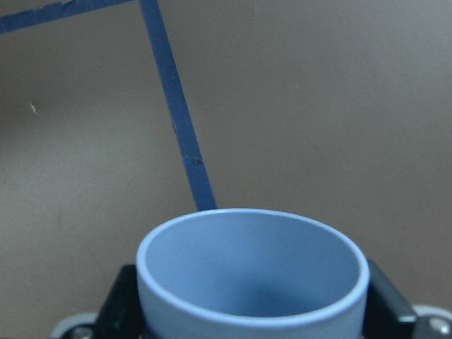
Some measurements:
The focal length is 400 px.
the depth at the cup in meters? A rough figure will do.

0.16 m.

